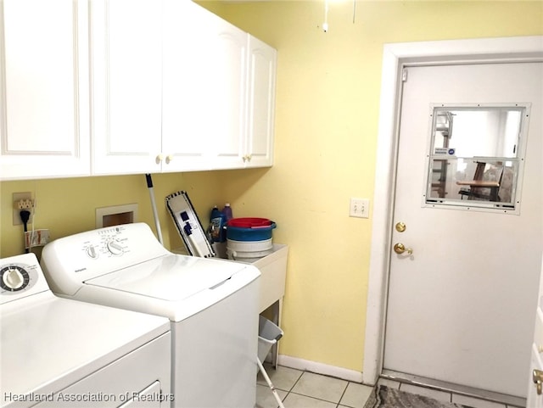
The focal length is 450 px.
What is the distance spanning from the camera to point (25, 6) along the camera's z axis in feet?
3.96

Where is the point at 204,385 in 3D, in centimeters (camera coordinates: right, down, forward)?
(-23, 63, 155)

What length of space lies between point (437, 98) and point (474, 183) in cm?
52

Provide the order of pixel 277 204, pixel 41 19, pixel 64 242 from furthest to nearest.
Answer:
pixel 277 204, pixel 64 242, pixel 41 19

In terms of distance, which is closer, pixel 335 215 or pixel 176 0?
pixel 176 0

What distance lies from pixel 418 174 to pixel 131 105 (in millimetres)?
1700

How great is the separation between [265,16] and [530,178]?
1777 mm

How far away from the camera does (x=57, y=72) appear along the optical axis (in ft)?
4.30

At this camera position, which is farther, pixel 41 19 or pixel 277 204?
pixel 277 204

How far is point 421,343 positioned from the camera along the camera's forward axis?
2699 millimetres

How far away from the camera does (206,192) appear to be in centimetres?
281

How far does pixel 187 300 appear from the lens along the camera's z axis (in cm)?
146

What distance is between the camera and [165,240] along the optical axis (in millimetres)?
2436

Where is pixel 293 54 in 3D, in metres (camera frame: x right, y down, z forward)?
(0.13, -0.90, 2.70)

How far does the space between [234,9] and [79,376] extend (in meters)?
2.41

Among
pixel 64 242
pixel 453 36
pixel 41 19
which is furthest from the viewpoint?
pixel 453 36

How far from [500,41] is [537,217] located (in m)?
0.94

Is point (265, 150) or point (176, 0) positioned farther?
point (265, 150)

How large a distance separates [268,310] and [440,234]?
1174 mm

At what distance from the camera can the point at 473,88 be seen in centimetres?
245

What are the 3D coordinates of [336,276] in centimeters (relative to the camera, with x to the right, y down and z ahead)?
(40, 44, 272)

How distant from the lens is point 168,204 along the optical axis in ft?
7.89

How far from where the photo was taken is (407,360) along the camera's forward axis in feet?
9.00
